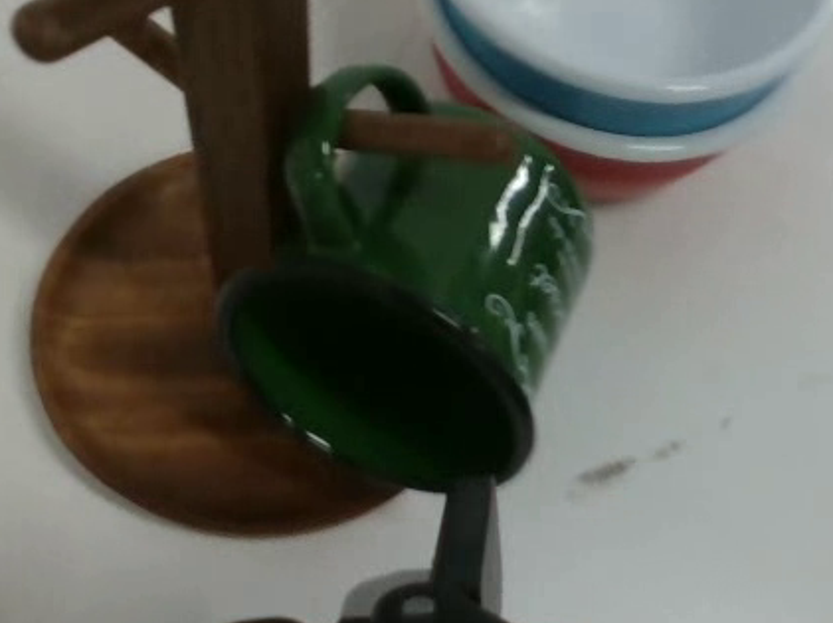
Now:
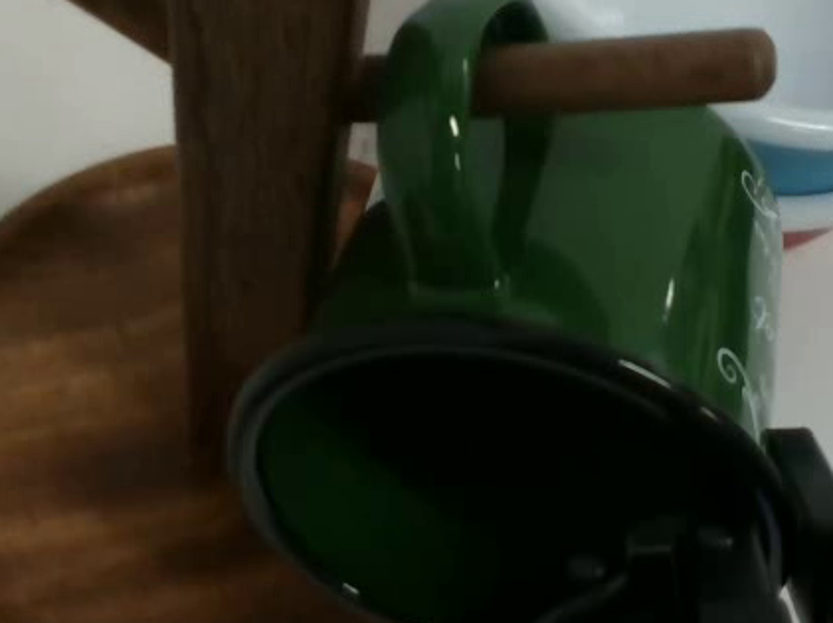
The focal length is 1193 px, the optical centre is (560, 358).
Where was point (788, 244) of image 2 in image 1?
[688, 168]
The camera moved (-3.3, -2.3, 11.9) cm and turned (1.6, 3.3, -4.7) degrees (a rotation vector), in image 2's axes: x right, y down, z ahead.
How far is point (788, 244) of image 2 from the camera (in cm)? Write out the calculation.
Match in image 1: (688, 168)
Lens distortion: small
Corrected for the turn = (688, 168) rotated by (-1.6, -3.3, 4.7) degrees = (632, 211)
Shift in x = 632 - 788 = -156 px
Pixels from centre = 632 - 560 = 72 px
Depth = (focal length * move right - pixels from centre * move ahead) / shift = (1193 * (-3.3) - 72 * 11.9) / (-156) = (-3936.9 - 856.8) / (-156) = -4793.7 / (-156) = 30.7 cm
